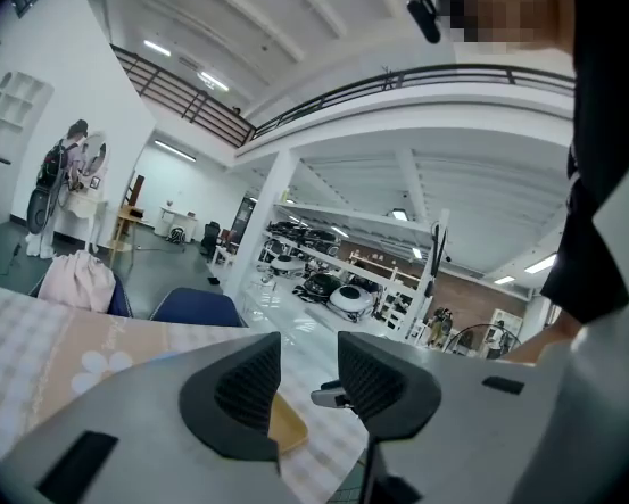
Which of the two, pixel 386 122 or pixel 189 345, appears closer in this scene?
pixel 189 345

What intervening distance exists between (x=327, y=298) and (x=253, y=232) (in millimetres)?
1396

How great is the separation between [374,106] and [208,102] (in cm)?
417.8

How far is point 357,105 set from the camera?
1399 mm

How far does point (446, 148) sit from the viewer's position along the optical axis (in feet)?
3.73

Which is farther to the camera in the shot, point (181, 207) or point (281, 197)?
point (181, 207)

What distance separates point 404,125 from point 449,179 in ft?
3.76

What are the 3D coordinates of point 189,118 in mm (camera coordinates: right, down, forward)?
(-2877, -3111, 2816)

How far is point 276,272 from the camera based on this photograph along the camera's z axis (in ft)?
6.18

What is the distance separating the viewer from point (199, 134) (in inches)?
122.24

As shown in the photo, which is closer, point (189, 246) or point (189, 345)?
point (189, 345)

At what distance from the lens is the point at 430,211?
2738mm

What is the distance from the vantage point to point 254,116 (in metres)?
5.21

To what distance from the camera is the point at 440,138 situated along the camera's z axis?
106.1 centimetres

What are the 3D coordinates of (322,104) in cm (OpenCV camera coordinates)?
(15.2, -247.6, 234.6)

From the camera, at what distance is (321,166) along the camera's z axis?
9.627ft

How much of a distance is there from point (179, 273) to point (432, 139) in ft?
12.12

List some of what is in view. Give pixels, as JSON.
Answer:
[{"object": "container", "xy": [287, 420]}]
